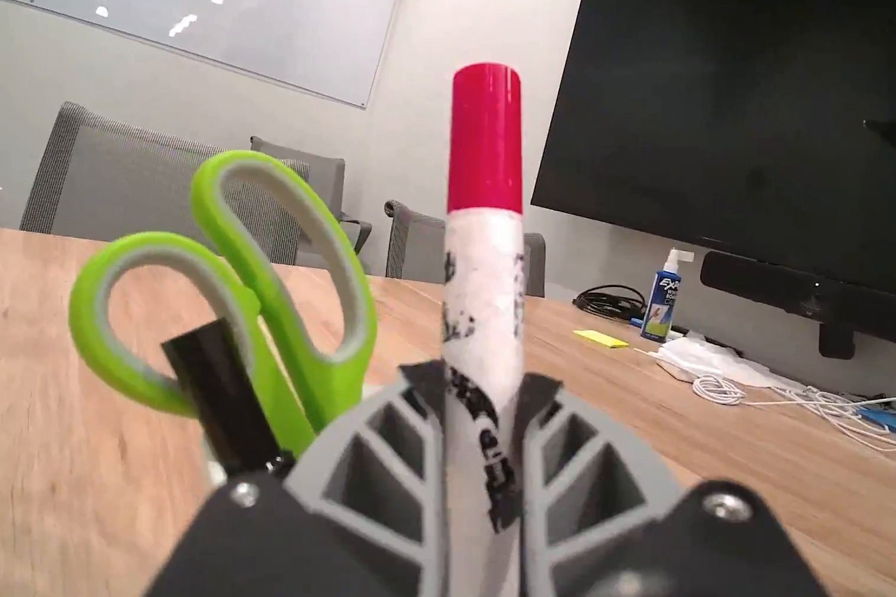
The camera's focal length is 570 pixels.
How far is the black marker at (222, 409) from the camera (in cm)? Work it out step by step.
Real span ≈ 1.4 cm
Endpoints: (199, 421), (255, 393)
Span in pixels = √((255 − 199)² + (421 − 393)²) = 63 px
Depth = focal length × real span / span in pixels = 570 × 1.4 / 63 = 12.7 cm
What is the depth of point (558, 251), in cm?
166.3
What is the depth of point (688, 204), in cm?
120.8
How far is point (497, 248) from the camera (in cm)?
11.6
